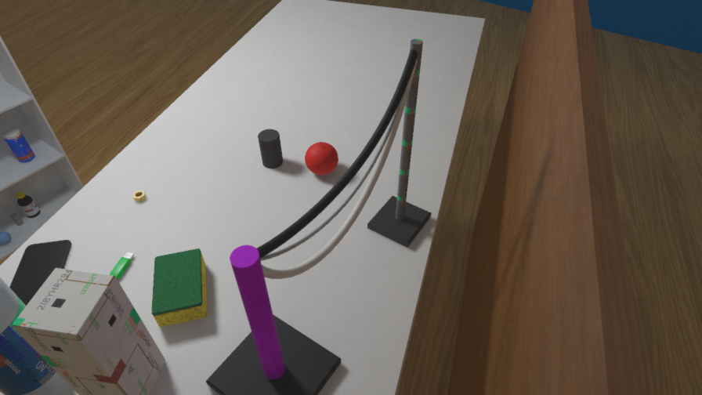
Q: does the point at (133, 266) sit further than 0.4 m away from the lens
Yes or no?
A: Yes.
Q: What distance separates the box at (91, 335) from the camera (m)?
A: 0.463
Q: which of the cylinder at (270, 148) and the sponge at (179, 288) does the camera see from farther away
A: cylinder
Q: What distance separates the plug at (121, 266) from the camera (m)?
A: 0.725
Q: Say which is nearer to the lens: the point at (108, 178) or the point at (308, 28).
A: point at (108, 178)
Q: Is the point at (265, 135) or the point at (409, 302) the nearer one?
A: point at (409, 302)
Q: the point at (161, 331) further from lens than the point at (423, 187)
Yes or no?
A: No.
